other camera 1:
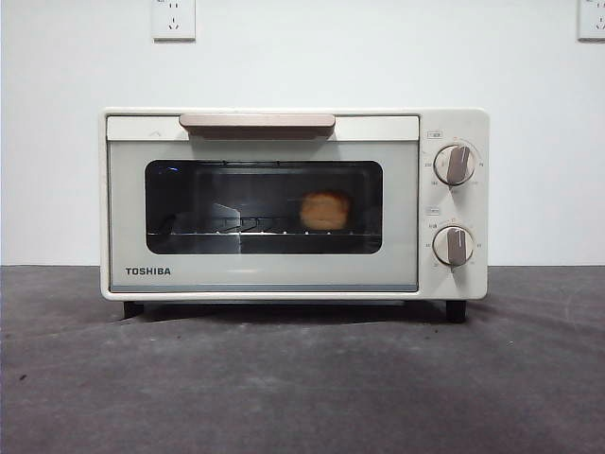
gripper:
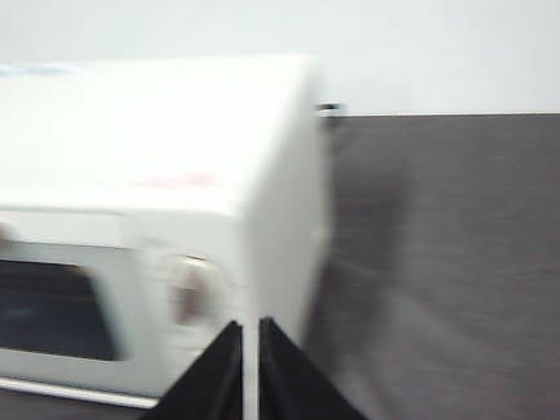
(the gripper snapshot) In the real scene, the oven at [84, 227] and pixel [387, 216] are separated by 35 centimeters, point to point.
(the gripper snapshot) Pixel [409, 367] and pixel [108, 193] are 26 centimeters apart.
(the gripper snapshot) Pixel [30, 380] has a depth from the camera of 43 centimeters.
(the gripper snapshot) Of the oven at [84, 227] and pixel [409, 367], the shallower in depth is the oven at [84, 227].
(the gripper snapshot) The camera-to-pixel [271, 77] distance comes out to 41 centimeters.
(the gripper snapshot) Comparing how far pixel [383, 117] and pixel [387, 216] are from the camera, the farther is pixel [383, 117].
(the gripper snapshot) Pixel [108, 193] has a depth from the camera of 31 centimeters.
